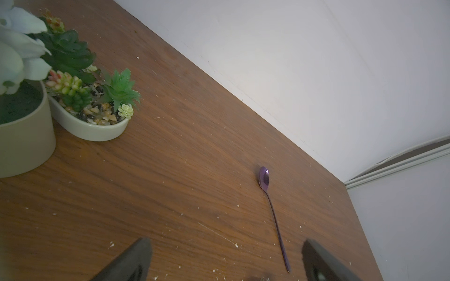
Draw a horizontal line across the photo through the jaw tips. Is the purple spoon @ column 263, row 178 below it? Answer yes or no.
No
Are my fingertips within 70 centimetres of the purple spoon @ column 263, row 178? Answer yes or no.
Yes
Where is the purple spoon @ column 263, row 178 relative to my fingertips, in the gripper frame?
Right by 10.1 centimetres, down by 16.1 centimetres and forward by 27.7 centimetres
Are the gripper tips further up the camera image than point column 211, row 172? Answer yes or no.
No
